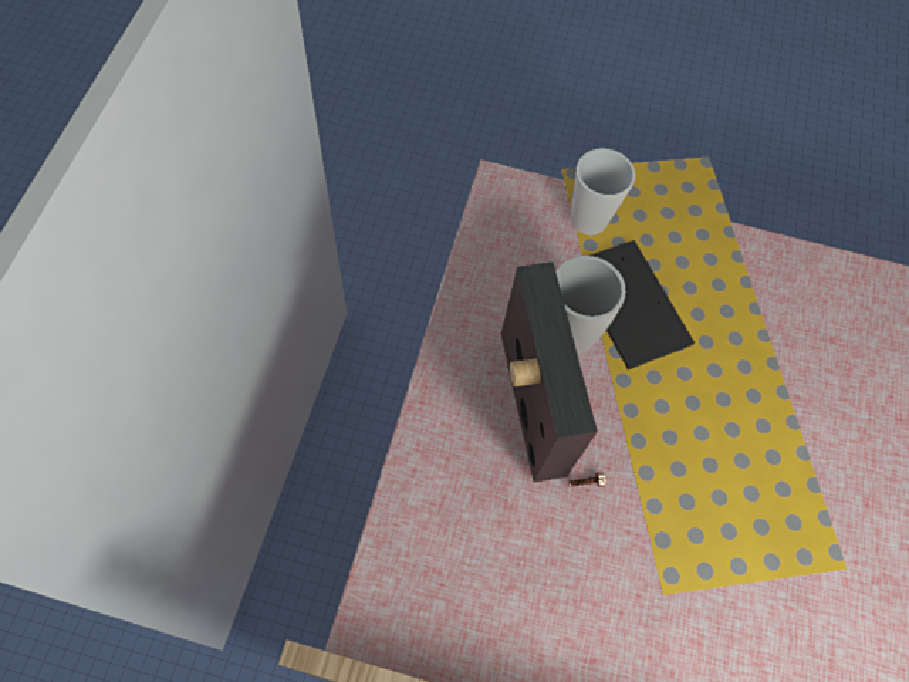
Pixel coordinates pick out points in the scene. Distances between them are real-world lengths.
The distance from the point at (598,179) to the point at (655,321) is 21.0 centimeters.
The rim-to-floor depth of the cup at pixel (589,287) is 12.2 centimeters.
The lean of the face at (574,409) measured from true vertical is 90 degrees.
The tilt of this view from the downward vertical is 25 degrees.
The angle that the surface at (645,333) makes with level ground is 0 degrees.
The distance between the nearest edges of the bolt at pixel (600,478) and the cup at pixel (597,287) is 15.2 centimeters.
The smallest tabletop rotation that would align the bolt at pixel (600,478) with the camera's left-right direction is 9 degrees.
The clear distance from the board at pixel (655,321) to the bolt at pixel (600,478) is 14.4 centimeters.
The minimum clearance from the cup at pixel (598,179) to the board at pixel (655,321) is 3.0 centimeters.
